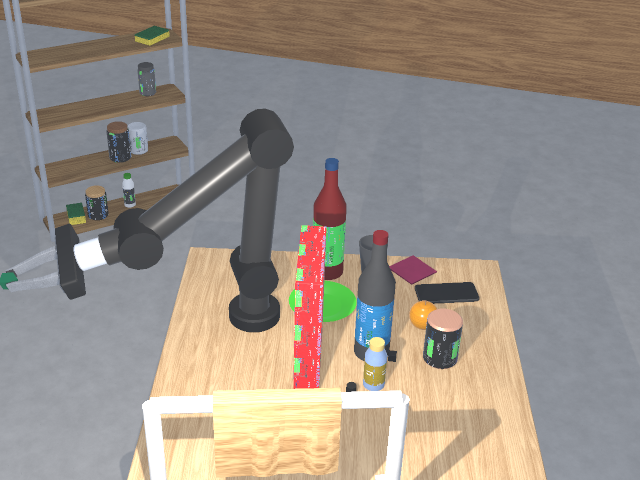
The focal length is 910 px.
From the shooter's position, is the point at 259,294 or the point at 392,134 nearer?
the point at 259,294

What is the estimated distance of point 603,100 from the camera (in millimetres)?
4708

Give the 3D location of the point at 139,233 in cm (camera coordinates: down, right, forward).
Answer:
(-1.2, -34.7, 175.0)

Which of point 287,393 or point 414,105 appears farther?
point 414,105

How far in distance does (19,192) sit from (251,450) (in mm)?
2655

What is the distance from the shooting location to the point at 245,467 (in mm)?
1476

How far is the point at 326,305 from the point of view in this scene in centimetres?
207.5

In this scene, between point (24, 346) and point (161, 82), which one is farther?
point (161, 82)

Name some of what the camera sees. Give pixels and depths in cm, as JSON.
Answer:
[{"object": "bottle", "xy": [375, 365], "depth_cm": 181.3}]

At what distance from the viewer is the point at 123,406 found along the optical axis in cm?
277.7

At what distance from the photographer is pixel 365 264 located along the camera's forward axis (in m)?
2.15

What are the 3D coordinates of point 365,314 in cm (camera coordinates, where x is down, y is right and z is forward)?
(15.2, 9.3, 185.9)

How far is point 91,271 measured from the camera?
334.8 centimetres

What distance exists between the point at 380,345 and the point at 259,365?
274 mm

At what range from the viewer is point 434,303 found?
209.6cm

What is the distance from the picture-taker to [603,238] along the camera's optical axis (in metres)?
3.63

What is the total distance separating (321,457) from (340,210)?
0.73 metres

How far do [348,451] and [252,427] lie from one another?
340 millimetres
